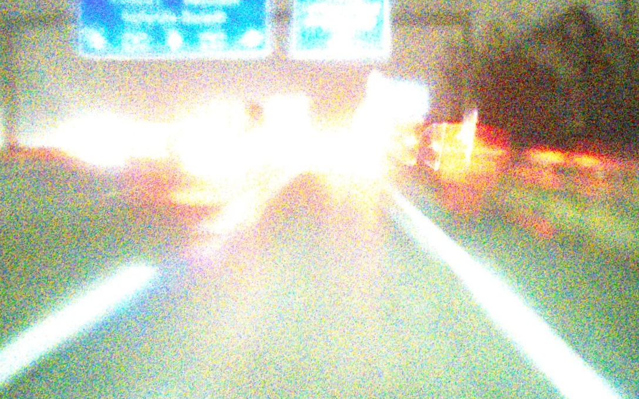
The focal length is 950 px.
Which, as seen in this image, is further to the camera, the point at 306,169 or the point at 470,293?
the point at 306,169

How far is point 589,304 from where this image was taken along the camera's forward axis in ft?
29.1

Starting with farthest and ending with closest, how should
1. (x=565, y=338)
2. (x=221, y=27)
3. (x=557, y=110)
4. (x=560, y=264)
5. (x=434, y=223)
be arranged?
(x=221, y=27)
(x=557, y=110)
(x=434, y=223)
(x=560, y=264)
(x=565, y=338)

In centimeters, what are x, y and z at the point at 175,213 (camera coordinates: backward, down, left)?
(-4627, 62, 691)

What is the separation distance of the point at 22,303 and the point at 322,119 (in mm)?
37639

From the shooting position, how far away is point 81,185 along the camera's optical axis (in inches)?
1817

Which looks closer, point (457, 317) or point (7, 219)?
point (457, 317)

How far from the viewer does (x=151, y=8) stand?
45849 millimetres

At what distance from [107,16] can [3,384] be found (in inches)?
1645

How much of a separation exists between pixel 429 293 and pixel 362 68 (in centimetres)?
3706

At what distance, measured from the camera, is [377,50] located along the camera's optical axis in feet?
150

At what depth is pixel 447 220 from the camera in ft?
56.1

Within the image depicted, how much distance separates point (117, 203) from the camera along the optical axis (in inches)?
1828

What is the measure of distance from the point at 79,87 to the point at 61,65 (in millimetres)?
1313

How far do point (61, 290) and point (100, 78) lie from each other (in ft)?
124

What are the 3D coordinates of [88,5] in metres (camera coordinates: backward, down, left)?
(-45.89, -8.93, 11.15)

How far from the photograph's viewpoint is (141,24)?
45.9 m

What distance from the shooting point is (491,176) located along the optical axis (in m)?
29.5

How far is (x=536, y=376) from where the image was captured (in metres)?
6.29

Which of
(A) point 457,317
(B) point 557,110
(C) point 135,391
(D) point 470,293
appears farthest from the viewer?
(B) point 557,110

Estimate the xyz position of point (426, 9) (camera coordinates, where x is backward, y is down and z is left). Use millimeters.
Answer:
(-45442, -8819, -5158)

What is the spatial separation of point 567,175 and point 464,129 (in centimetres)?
2539

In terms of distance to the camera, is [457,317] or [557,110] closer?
[457,317]
